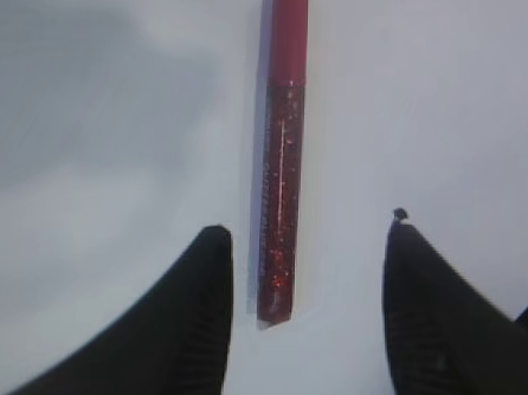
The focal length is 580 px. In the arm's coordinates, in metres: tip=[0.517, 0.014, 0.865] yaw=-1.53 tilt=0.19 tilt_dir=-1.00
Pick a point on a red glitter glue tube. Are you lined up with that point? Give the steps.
Red glitter glue tube: pixel (281, 189)
Where the gripper would land: (265, 132)
Gap right in the image ≈ 0.006 m
Gap up in the image ≈ -0.021 m
Image right, in the arm's axes = (cos(yaw), sin(yaw)) = (cos(-1.53), sin(-1.53)) = (0.041, -0.999)
Image up, in the arm's axes = (-sin(yaw), cos(yaw)) = (0.999, 0.041)
Move = gap right · image right + gap up · image up = 0.006 · (0.041, -0.999) + (-0.021) · (0.999, 0.041) = (-0.021, -0.007) m
New position = tip + move = (0.517, 0.014) + (-0.021, -0.007) = (0.496, 0.007) m
Distance to move = √((-0.021)² + (-0.007)²) = 0.022 m
Lined up (within 0.02 m)? 0.022 ≥ 0.02, so no
